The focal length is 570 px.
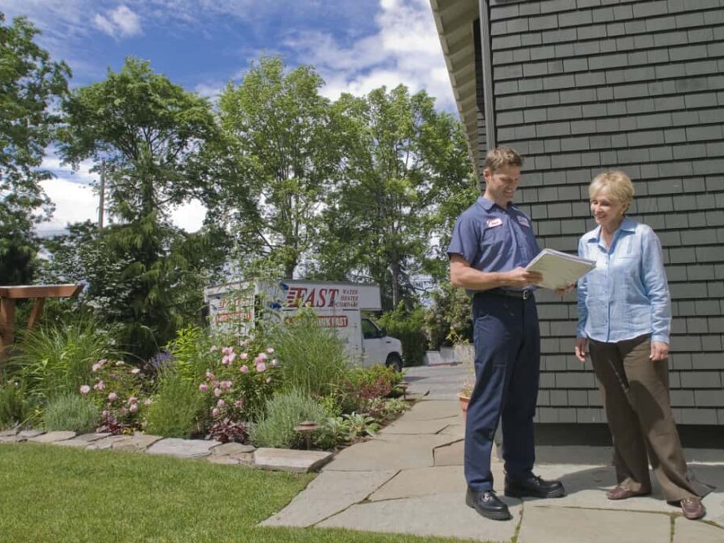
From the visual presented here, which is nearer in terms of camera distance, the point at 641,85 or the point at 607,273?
the point at 607,273

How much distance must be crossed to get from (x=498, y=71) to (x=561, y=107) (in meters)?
0.50

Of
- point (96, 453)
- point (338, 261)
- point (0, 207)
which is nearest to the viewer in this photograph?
point (96, 453)

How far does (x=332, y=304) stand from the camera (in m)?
12.3

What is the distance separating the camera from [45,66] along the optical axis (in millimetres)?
19573

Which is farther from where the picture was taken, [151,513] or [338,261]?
[338,261]

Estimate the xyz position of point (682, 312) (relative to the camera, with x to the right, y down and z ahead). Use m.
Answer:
(2.01, 0.26, 3.54)

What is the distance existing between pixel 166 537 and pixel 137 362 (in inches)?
436

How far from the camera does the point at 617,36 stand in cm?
382

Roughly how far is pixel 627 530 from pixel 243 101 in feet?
83.8

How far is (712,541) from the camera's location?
7.26 ft

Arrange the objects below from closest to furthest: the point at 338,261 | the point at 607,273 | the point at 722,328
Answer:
the point at 607,273 → the point at 722,328 → the point at 338,261

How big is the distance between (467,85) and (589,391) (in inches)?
194

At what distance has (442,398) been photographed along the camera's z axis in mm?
7627

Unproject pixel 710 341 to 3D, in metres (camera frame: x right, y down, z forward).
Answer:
(2.16, 0.43, 3.50)

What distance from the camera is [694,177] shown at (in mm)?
3618

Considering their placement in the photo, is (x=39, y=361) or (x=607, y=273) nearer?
(x=607, y=273)

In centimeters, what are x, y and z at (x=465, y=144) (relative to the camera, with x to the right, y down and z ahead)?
(487, -598, 2692)

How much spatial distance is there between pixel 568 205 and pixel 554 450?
160cm

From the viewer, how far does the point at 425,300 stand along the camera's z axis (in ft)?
84.3

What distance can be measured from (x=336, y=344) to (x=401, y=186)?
21.2 metres

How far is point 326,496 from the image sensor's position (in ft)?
10.5

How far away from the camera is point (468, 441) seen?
270 centimetres
